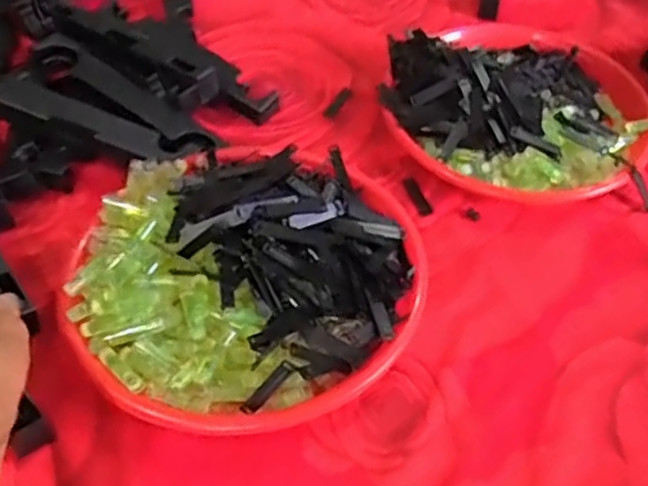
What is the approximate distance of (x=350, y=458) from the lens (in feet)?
1.441

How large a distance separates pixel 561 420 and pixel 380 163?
0.919 ft

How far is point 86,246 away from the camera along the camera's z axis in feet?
1.719

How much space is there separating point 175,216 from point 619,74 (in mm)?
458

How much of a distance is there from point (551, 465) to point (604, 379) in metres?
0.080

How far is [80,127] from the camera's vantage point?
0.591 meters

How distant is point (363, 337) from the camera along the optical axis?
0.467 m

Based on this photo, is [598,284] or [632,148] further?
[632,148]

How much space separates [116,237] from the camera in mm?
527

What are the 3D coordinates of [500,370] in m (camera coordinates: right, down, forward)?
(0.125, 0.091, 0.476)

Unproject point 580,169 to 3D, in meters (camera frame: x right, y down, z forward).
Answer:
(0.220, -0.063, 0.571)

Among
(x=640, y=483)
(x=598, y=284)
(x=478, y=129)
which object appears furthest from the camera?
(x=478, y=129)

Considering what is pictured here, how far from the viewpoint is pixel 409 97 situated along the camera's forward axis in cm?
62.2

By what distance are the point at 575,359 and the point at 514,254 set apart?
0.334 feet

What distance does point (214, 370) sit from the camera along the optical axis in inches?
18.28

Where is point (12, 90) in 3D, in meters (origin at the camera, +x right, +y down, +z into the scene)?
(-0.253, -0.125, 0.606)

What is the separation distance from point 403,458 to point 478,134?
283 millimetres

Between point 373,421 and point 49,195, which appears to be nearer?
point 373,421

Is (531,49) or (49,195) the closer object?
(49,195)

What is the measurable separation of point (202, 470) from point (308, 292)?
0.133m

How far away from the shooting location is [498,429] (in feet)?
1.472

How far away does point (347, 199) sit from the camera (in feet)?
1.735

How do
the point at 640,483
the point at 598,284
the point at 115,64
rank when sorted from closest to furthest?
1. the point at 640,483
2. the point at 598,284
3. the point at 115,64
